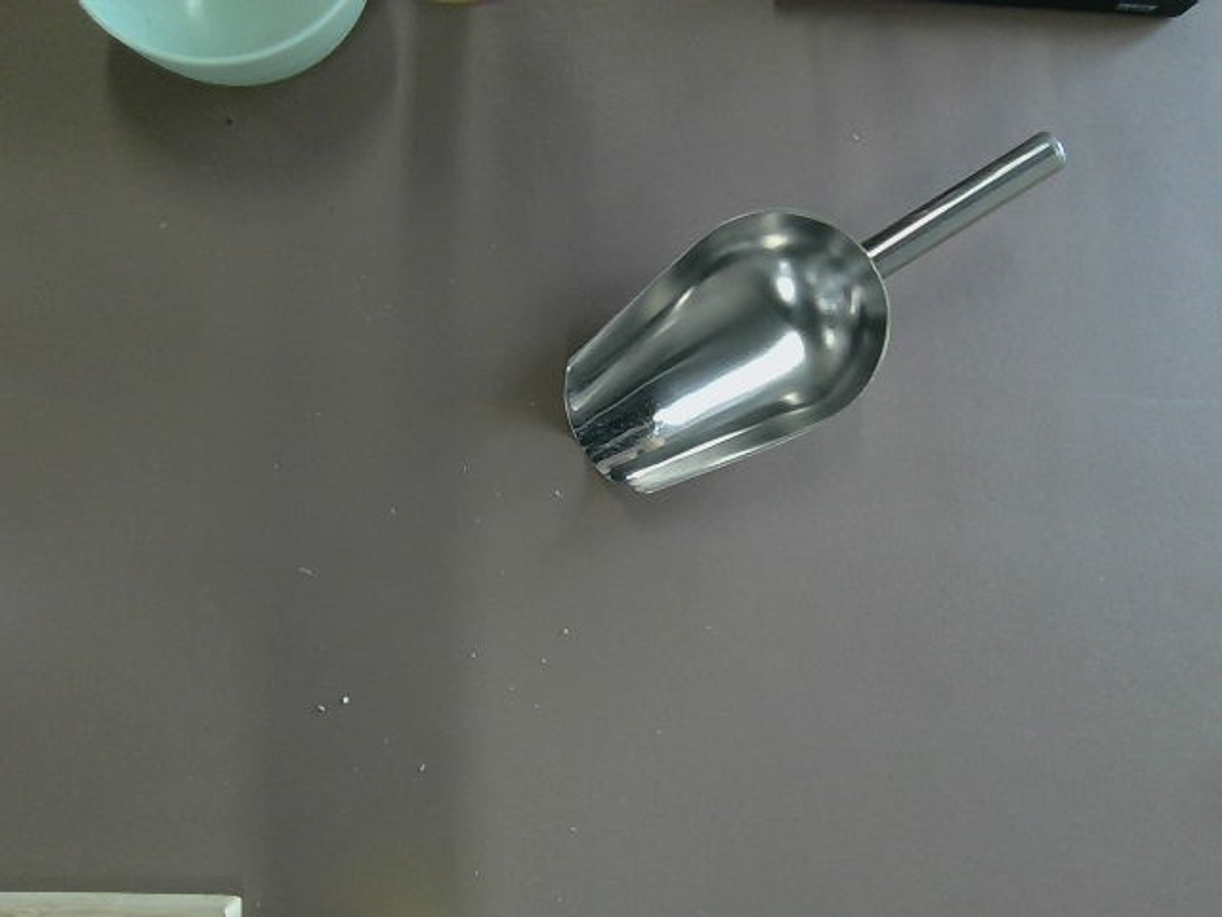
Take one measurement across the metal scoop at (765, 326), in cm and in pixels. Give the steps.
Real span ≈ 24.2 cm
Edges: (574, 432), (1062, 163)
Apparent span = √((1062 - 574)² + (432 - 163)²) = 557 px
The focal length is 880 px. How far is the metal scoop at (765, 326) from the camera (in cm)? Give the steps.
Distance from the camera = focal length × real span / apparent span = 880 × 24.2 / 557 = 38.2 cm
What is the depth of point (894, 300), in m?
0.424
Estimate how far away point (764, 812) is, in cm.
39.8
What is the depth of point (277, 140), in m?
0.419
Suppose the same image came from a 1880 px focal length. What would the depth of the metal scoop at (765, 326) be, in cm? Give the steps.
Distance from the camera = focal length × real span / apparent span = 1880 × 24.2 / 557 = 81.7 cm
